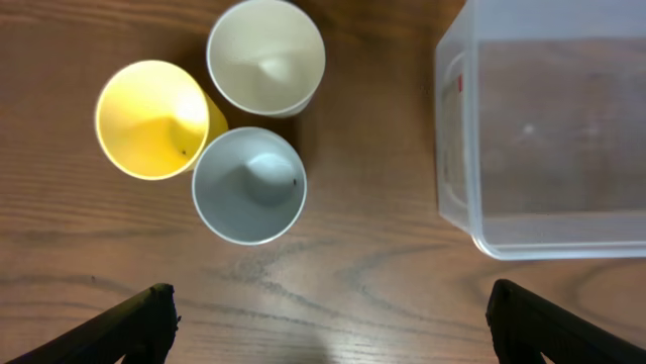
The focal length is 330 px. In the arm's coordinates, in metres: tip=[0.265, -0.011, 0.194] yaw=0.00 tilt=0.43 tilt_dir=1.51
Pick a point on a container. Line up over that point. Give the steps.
Container: pixel (541, 60)
Going straight down, the gripper lands at: (318, 213)
Gap right in the image ≈ 0.206 m
Gap up in the image ≈ 0.144 m
Image right, in the arm's axes = (cos(yaw), sin(yaw)) = (cos(0.00), sin(0.00)) = (1.000, 0.000)
Image up, in the arm's axes = (-sin(yaw), cos(yaw)) = (0.000, 1.000)
Move = gap right · image right + gap up · image up = 0.206 · (1.000, 0.000) + 0.144 · (0.000, 1.000) = (0.206, 0.144) m
Target = tip + move = (0.265, -0.011) + (0.206, 0.144) = (0.471, 0.133) m
Length of the move = √(0.206² + 0.144²) = 0.251 m
Lined up before moving (within 0.02 m)? 0.251 ≥ 0.02, so no
